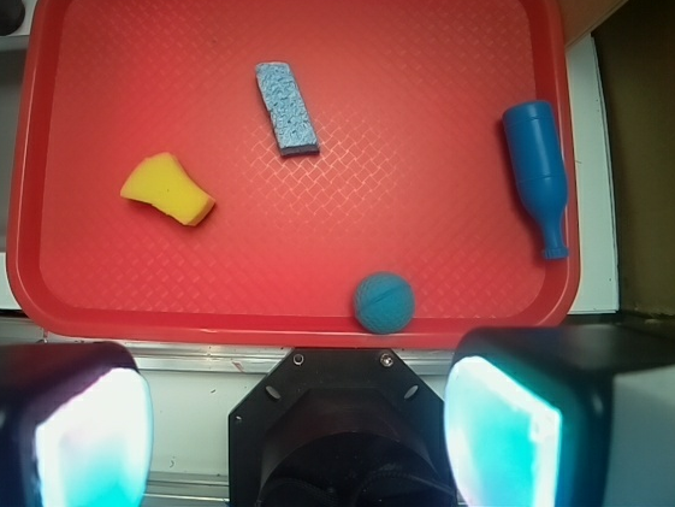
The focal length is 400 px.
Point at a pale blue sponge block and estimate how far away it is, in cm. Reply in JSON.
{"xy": [286, 107], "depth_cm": 28.4}
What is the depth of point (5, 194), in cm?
29.1
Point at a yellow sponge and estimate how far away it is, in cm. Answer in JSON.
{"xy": [167, 189], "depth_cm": 27.1}
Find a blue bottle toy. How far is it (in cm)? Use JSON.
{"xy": [538, 172], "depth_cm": 26.0}
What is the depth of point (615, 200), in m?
0.284
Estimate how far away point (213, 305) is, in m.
0.284
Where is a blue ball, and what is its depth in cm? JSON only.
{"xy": [384, 301], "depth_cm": 24.9}
